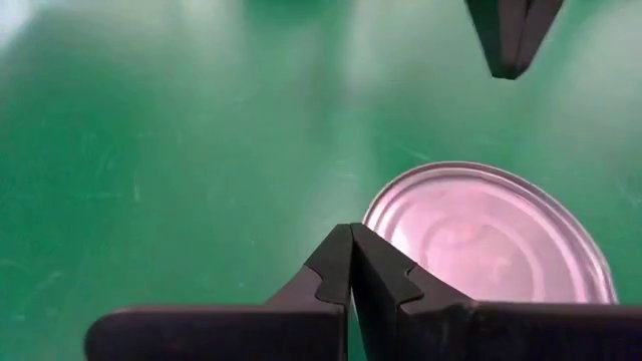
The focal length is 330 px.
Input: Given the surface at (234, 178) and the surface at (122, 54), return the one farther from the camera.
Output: the surface at (122, 54)
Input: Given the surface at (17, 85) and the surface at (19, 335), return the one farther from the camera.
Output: the surface at (17, 85)
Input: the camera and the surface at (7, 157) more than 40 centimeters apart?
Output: no
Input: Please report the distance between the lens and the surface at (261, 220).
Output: ~14.4 centimeters
